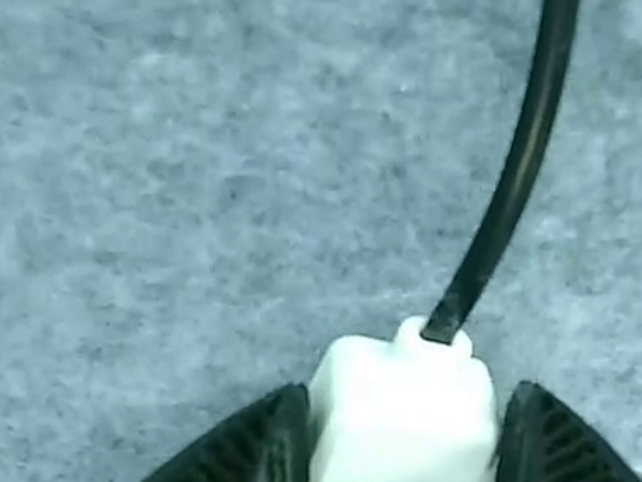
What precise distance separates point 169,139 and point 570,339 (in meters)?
0.076

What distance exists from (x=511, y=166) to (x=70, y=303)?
2.90 inches

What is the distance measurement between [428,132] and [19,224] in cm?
6.4

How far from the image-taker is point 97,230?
12.0 centimetres

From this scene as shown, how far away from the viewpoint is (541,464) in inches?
4.05

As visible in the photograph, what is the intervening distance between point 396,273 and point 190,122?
1.59 inches

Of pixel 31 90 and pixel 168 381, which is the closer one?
pixel 31 90

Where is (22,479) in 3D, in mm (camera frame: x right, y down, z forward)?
(-54, 44, 142)

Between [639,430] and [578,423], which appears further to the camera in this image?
[639,430]

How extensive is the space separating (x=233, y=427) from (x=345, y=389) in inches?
0.69

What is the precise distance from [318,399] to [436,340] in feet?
0.073

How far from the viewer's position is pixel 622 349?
0.438 ft

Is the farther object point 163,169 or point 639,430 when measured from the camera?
point 639,430

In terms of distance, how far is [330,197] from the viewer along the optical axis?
0.119 m

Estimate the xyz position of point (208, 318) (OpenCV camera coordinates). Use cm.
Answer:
(-1.9, 1.3, 12.8)

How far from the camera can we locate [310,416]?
12.3 centimetres

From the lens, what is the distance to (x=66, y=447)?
5.48 inches

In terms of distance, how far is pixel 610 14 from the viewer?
0.353 ft

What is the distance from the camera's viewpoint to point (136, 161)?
0.116 meters

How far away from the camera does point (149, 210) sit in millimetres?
119

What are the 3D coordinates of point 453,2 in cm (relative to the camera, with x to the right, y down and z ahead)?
(1.9, -3.3, 10.7)
